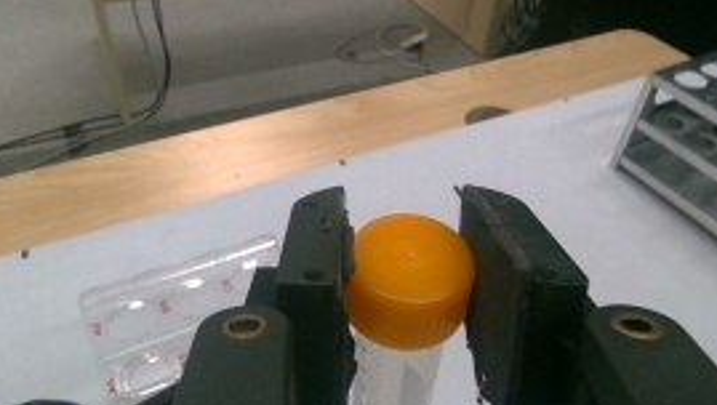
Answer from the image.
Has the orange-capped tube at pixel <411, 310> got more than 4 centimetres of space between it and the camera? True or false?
True.
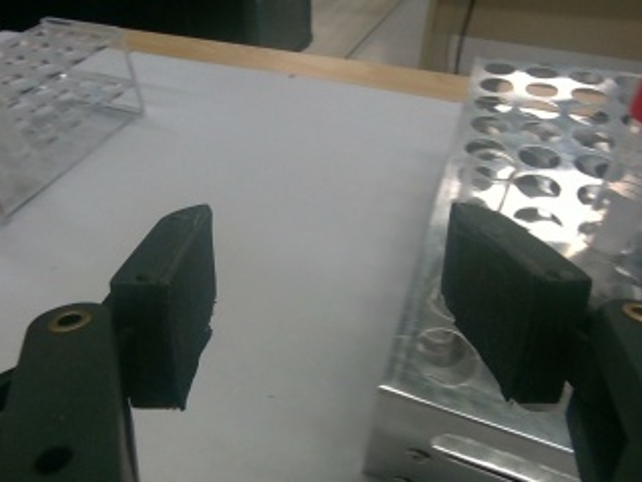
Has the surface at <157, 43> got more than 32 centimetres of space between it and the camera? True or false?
True.
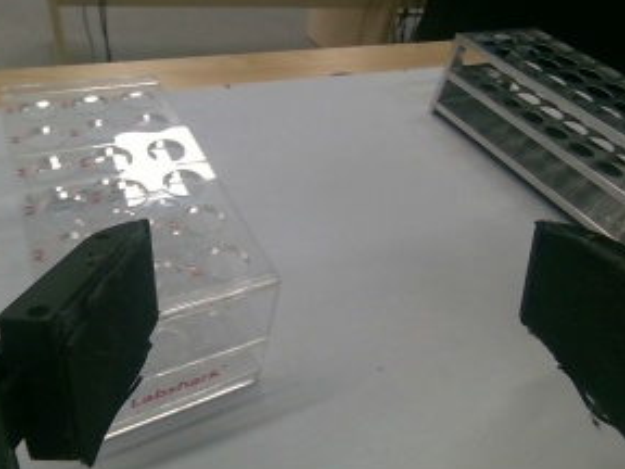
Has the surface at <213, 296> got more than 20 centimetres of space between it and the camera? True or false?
False.
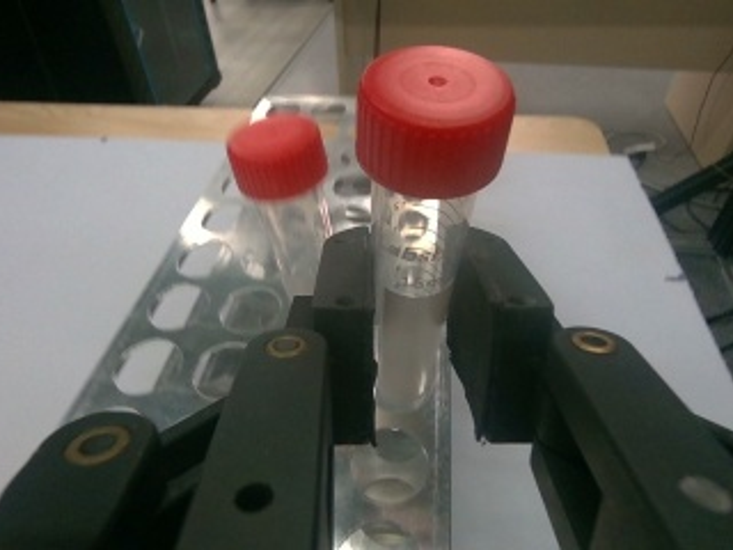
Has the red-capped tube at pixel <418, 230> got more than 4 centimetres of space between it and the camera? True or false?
True.
